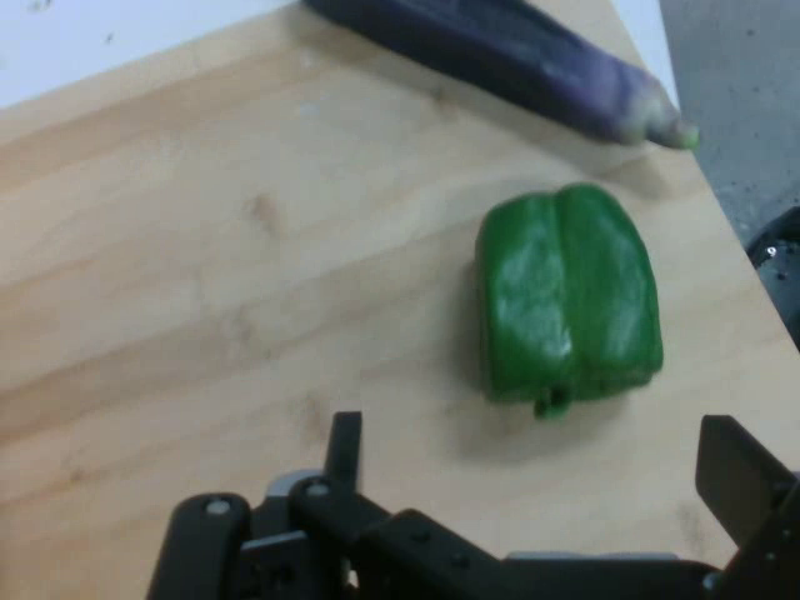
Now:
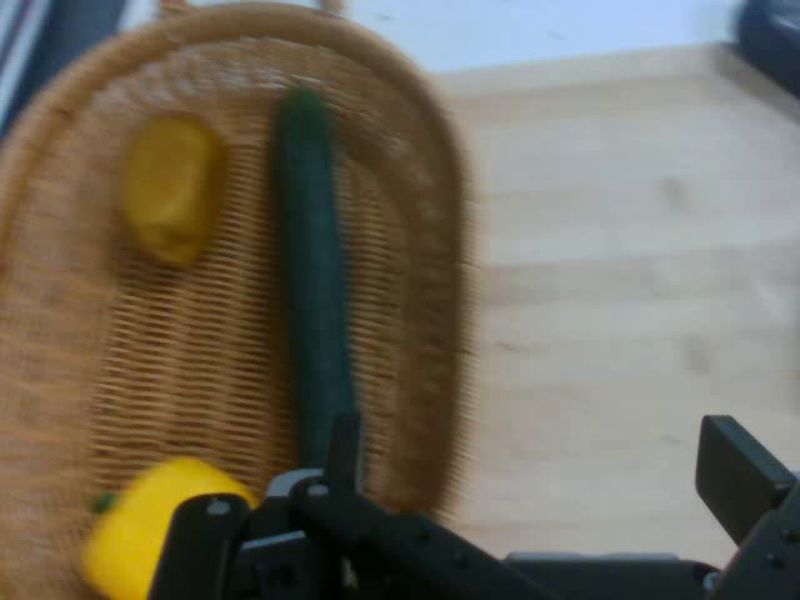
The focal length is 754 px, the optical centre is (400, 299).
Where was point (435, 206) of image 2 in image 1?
out of view
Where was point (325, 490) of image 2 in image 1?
on the gripper
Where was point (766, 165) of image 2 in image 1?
[369, 153]
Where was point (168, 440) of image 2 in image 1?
out of view
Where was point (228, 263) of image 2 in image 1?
out of view
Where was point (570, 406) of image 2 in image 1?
hidden
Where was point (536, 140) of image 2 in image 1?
[85, 183]
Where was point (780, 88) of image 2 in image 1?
[373, 47]
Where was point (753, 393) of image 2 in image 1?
[387, 457]
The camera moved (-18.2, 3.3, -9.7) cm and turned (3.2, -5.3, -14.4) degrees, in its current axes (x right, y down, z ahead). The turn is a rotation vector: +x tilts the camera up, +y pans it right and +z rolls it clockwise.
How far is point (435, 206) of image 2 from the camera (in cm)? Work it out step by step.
Match in image 1: out of view, so can't triangulate
Estimated depth ≈ 42.4 cm
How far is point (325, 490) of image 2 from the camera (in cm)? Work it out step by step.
Match in image 1: it moves with the camera, so can't triangulate
Estimated depth ≈ 12.9 cm
